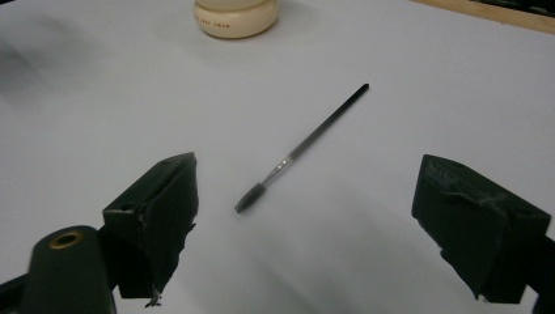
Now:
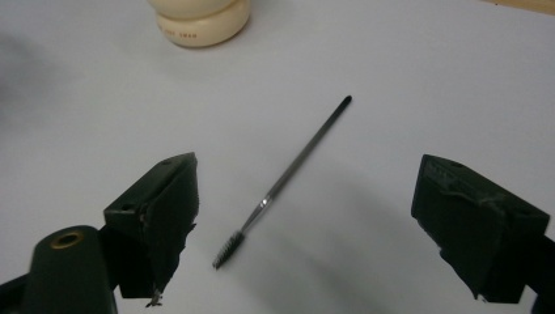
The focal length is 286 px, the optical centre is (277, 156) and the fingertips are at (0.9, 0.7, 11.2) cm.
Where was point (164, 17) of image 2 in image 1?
[201, 8]
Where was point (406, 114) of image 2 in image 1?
[418, 106]
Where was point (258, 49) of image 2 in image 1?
[284, 44]
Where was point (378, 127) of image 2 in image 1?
[392, 113]
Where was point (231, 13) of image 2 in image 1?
[262, 10]
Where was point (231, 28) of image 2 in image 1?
[261, 24]
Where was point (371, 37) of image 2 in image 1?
[387, 40]
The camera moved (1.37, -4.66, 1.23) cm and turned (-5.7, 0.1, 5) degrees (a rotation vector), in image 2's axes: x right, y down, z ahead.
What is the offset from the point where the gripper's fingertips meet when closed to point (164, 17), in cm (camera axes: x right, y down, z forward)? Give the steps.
Same point in image 1: (201, 8)
Lens distortion: small
With the camera's turn undone = (201, 8) rotated by (5.7, -0.1, -5) degrees = (181, -22)
Disparity in y = -22 - 17 = -39 px
Pixels from centre = -22 - 156 = -178 px
Depth = (focal length * move down - pixels from centre * move ahead) / disparity = (286 * (-4.66) - (-178) * 1.23) / (-39) = (-1332.76 - (-218.94)) / (-39) = -1113.82 / (-39) = 28.6 cm
Right of the camera ≈ -11.4 cm
Down from the camera ≈ -14.0 cm
Offset = (right, down, depth) - fingertips = (-11.4, -14.0, 28.6) - (0.9, 0.7, 11.2) = (-12.3, -14.7, 17.4) cm
Is that point where the fingertips would close? no
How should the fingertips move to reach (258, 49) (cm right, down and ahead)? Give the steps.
Same point in image 1: (284, 44)
Lens distortion: small
With the camera's turn undone = (284, 44) rotated by (5.7, -0.1, -5) degrees = (272, 10)
Disparity in y = 10 - 49 = -39 px
Pixels from centre = 10 - 156 = -146 px
Depth = (focal length * move down - pixels from centre * move ahead) / disparity = (286 * (-4.66) - (-146) * 1.23) / (-39) = (-1332.76 - (-179.58)) / (-39) = -1153.18 / (-39) = 29.6 cm
Right of the camera ≈ -1.9 cm
Down from the camera ≈ -11.2 cm
Offset = (right, down, depth) - fingertips = (-1.9, -11.2, 29.6) - (0.9, 0.7, 11.2) = (-2.8, -11.9, 18.4) cm
Is that point where the fingertips would close? no
